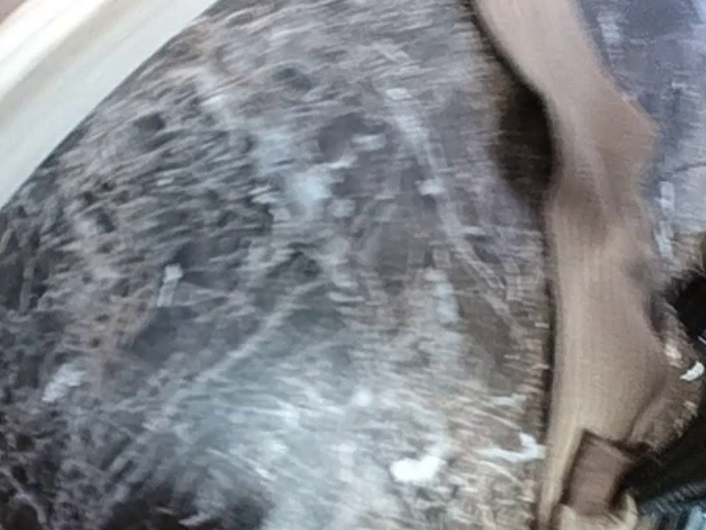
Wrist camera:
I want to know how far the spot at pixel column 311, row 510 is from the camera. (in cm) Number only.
11.8
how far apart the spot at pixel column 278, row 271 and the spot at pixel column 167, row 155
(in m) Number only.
0.036
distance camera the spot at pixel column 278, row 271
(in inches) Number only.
4.7
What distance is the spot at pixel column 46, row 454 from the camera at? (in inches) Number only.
3.4
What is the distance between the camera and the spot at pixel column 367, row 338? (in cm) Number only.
13.2
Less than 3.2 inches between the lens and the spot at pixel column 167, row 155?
No
